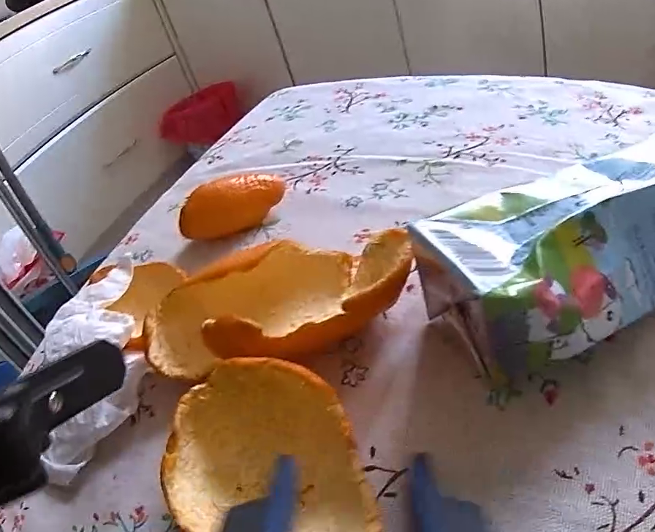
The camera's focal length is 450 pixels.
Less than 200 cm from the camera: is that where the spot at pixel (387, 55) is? Yes
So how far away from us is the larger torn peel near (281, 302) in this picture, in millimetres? It's roughly 161 mm from the lens.
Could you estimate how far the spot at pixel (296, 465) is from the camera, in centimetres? Depth: 10.8 cm.
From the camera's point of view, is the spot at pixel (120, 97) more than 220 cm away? No
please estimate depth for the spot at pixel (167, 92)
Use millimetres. The spot at pixel (167, 92) sits about 1358 mm away.
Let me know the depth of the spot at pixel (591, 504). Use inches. Maybe 3.7 in.
